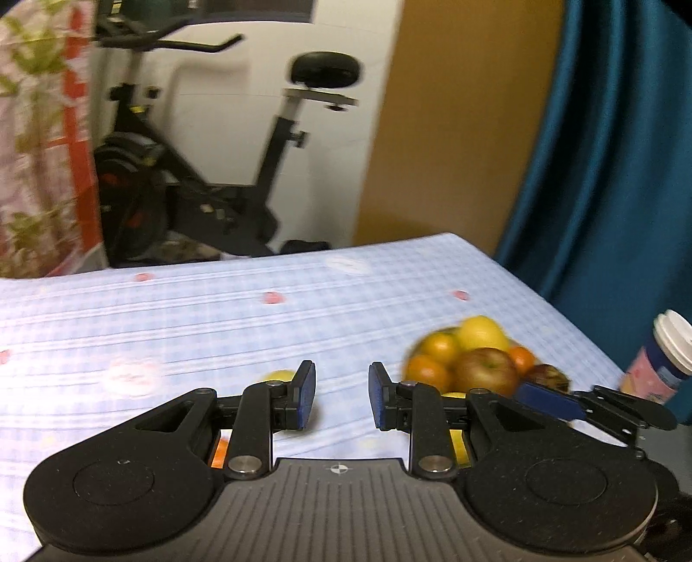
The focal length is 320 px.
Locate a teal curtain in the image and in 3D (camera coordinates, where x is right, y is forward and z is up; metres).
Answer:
[606,172], at (0.467, 0.406, 0.210)

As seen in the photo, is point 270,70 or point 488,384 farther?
point 270,70

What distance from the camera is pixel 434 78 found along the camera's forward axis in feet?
1.595

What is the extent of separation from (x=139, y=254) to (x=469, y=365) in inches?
45.59

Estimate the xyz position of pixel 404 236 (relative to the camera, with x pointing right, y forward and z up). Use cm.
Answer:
(12.4, 65.5, 11.2)

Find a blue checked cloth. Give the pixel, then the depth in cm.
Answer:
(216, 311), 32.8 cm

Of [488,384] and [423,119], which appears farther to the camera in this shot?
[423,119]

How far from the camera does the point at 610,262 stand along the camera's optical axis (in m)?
0.422

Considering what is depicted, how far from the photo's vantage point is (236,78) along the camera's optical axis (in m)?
0.959

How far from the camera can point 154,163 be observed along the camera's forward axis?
0.833 meters

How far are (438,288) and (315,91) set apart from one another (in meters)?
0.696

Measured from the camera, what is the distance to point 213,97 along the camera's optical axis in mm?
984

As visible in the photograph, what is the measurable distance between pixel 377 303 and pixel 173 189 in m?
0.871

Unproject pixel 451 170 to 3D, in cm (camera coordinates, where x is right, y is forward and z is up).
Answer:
(21.2, 58.3, 23.7)

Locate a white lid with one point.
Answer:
(674, 337)

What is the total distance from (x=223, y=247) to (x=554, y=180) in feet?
3.163

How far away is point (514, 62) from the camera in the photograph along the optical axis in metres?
0.456

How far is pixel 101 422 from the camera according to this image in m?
0.194

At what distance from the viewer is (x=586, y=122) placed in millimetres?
434

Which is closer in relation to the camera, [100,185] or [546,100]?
[546,100]

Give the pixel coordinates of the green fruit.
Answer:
(279,375)
